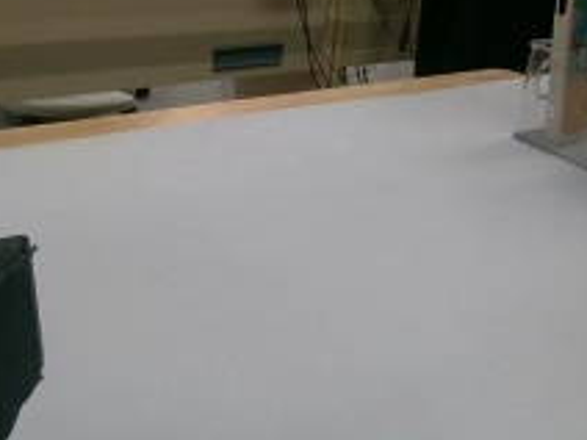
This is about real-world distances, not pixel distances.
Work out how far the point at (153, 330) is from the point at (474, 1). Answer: 139.5 centimeters
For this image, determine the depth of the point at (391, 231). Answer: 33.7 centimeters
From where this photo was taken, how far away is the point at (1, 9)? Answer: 127.1 centimeters
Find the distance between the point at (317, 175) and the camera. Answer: 39.5 centimeters
